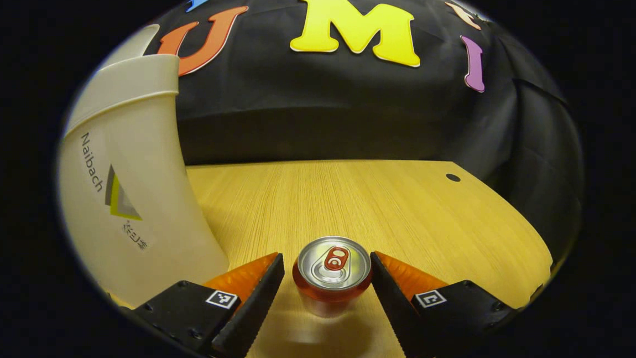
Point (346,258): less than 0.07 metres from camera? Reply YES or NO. NO
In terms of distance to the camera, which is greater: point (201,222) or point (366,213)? Point (366,213)
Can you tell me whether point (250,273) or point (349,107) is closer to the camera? Point (250,273)
